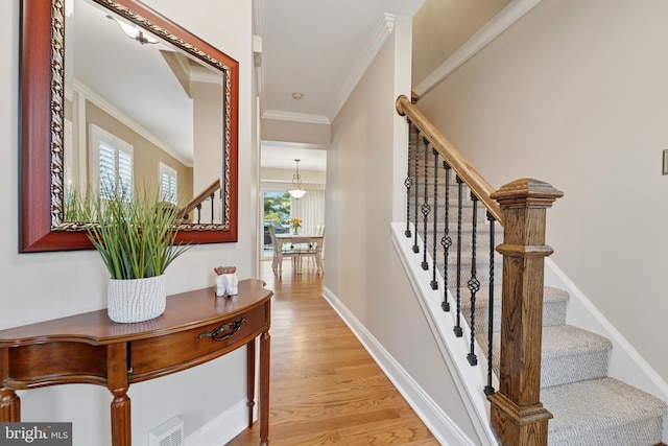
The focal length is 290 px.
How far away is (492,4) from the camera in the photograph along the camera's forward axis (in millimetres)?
2375

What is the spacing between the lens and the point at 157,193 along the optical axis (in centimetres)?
116

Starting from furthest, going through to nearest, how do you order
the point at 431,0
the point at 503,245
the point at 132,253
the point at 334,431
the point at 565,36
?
the point at 431,0
the point at 565,36
the point at 334,431
the point at 503,245
the point at 132,253

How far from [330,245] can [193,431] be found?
2.90m

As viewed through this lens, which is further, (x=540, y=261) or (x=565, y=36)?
(x=565, y=36)

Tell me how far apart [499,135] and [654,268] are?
1.39m

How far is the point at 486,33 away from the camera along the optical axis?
8.24 ft

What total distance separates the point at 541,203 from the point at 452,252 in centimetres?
109

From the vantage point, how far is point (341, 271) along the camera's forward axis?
346 cm

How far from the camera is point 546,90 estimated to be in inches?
77.9

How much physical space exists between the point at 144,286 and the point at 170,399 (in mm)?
670

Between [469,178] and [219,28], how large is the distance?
1.43m

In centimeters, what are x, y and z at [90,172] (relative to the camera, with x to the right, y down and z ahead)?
(-83, -17, 98)

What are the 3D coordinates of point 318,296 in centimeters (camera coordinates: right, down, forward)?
(-23, 110, 432)

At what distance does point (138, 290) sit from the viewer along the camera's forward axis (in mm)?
881

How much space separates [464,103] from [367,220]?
1522 mm

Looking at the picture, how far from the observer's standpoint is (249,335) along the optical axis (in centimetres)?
113

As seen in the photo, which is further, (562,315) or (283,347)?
(283,347)

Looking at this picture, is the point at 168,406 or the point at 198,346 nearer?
the point at 198,346

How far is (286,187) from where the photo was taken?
329 inches

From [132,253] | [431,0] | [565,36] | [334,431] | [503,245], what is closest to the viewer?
[132,253]

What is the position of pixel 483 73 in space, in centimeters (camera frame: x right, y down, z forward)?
(134, -134, 258)

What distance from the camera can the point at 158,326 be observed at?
2.79 feet
